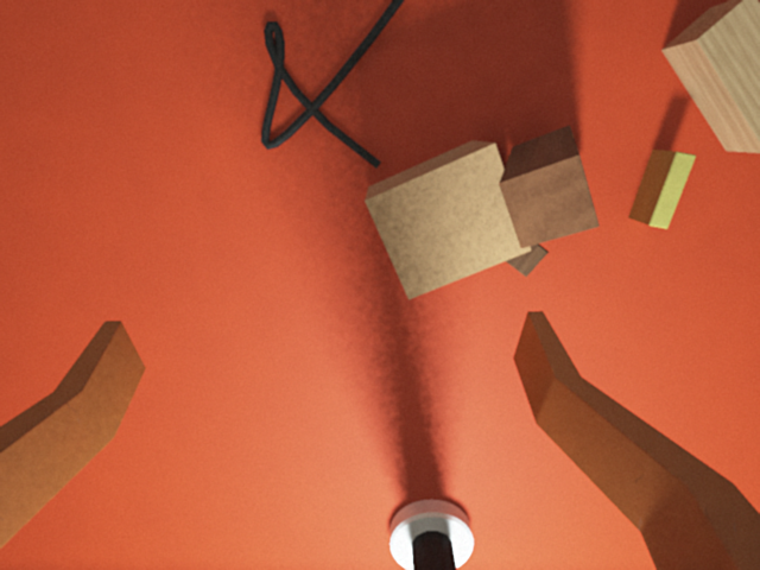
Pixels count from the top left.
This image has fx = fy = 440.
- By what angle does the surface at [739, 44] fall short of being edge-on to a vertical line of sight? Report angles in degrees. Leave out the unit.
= 90
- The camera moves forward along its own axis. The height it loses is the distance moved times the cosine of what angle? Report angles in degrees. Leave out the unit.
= 19
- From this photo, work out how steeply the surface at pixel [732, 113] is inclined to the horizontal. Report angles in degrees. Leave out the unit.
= 90
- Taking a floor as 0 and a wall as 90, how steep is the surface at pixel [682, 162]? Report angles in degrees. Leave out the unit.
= 1
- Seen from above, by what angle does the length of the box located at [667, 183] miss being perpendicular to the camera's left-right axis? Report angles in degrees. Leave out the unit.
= 8
